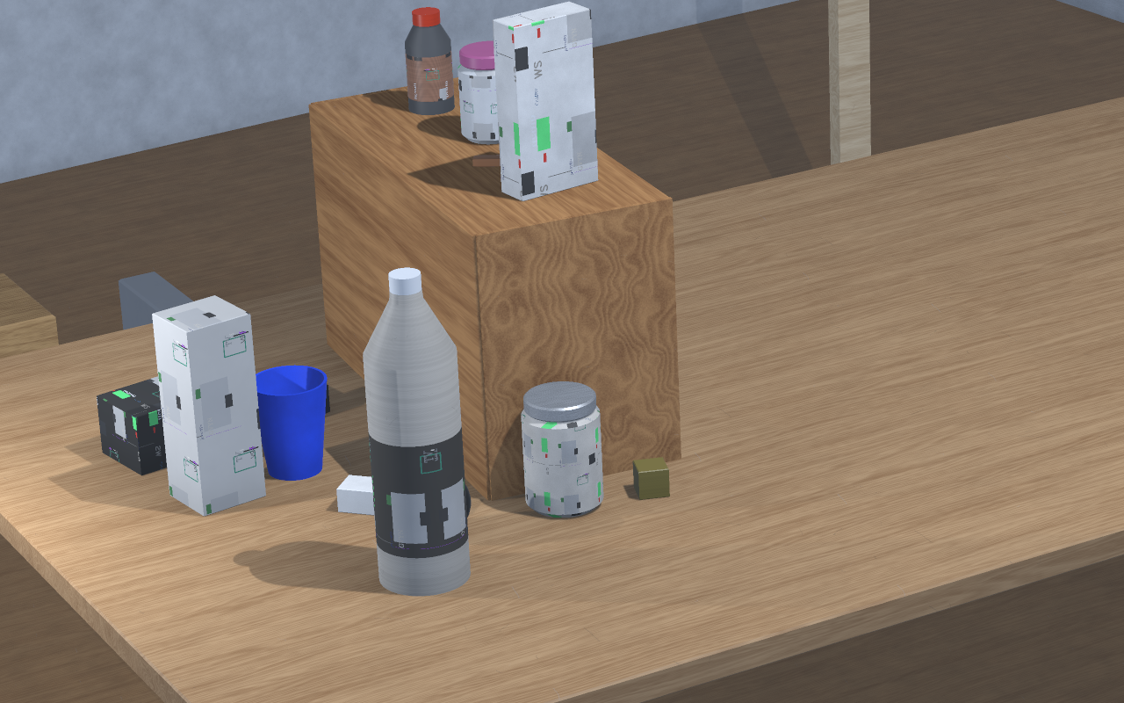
Input: Quick one: depth of the bottle at 415,445?
Output: ~3.12 meters.
Input: How far do you reckon the bottle at 415,445 is from point 122,452?
Output: ~0.49 meters.
Input: What depth does the camera see point 453,46 at?
Output: ~7.45 meters.
Input: depth from camera for the jar at 562,449
Output: ~3.29 meters.
Input: Work out how far the box at 545,100 is from the camera's viewpoint.
Output: ~3.33 meters.
